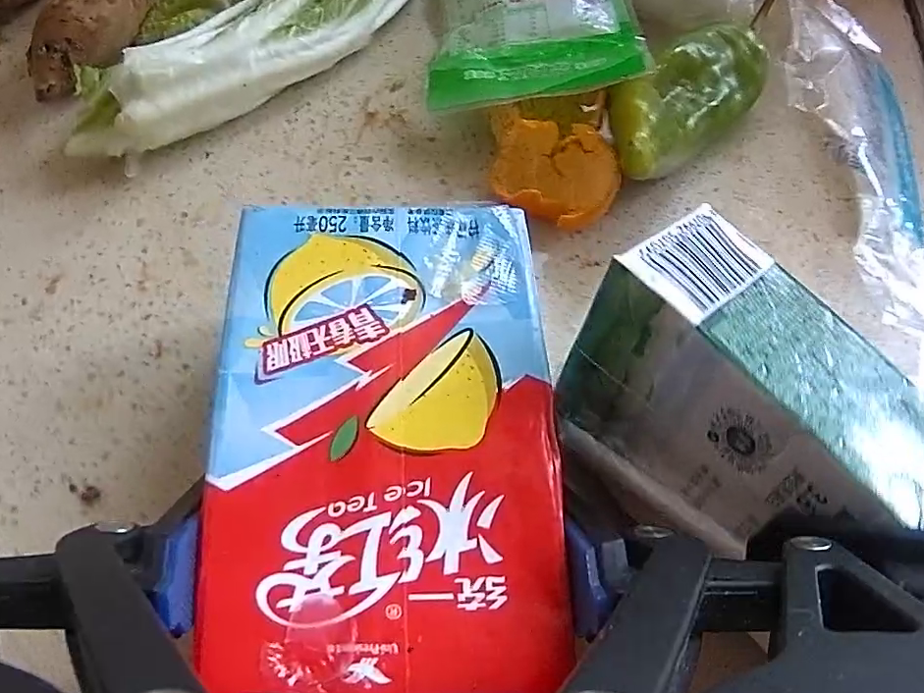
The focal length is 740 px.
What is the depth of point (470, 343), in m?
0.136
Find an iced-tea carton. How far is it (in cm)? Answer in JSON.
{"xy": [383, 538], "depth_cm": 11.6}
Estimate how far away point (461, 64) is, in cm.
22.2
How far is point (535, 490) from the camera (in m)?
0.121
